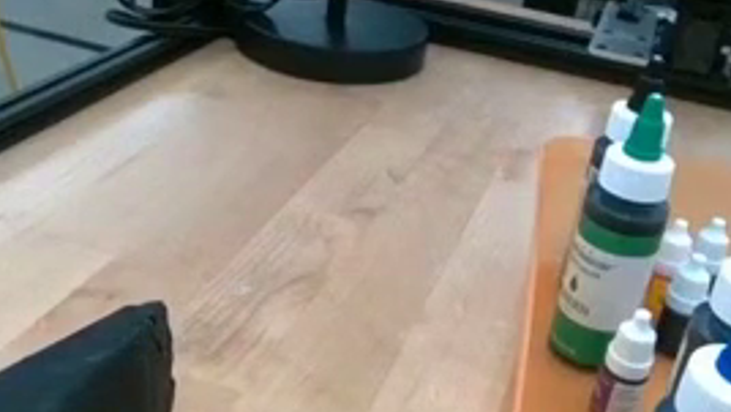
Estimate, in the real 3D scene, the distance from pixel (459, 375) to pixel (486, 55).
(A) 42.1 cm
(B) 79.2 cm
(A)
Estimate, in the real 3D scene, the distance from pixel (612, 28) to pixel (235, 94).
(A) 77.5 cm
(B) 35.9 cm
(B)
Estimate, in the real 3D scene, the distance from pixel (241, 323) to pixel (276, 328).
1.5 cm.
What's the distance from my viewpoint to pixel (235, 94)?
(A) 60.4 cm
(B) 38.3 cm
(A)
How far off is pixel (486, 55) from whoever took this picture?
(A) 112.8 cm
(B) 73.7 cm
(B)
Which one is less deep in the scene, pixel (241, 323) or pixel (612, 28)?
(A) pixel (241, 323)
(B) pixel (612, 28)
(A)
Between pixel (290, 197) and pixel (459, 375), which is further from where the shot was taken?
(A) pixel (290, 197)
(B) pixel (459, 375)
(A)
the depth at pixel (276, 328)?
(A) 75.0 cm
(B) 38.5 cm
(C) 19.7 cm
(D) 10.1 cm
(B)
